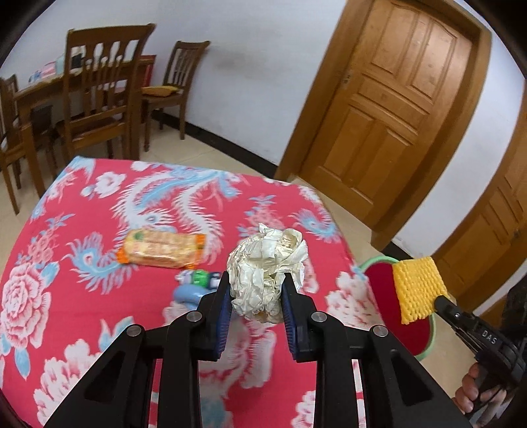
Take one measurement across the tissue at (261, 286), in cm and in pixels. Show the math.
True size ≈ 5.4 cm
Edge pixels: (256, 319), (272, 229)
Size in pixels = √((272 - 256)² + (319 - 229)²) = 91 px
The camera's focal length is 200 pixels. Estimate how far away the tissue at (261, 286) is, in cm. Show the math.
Distance = focal length × true size / size in pixels = 200 × 5.4 / 91 = 11.9 cm
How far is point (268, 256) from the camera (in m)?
0.11
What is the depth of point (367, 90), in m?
1.05
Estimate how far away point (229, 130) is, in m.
1.50
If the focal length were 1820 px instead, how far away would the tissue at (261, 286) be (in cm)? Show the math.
Distance = focal length × true size / size in pixels = 1820 × 5.4 / 91 = 108.0 cm
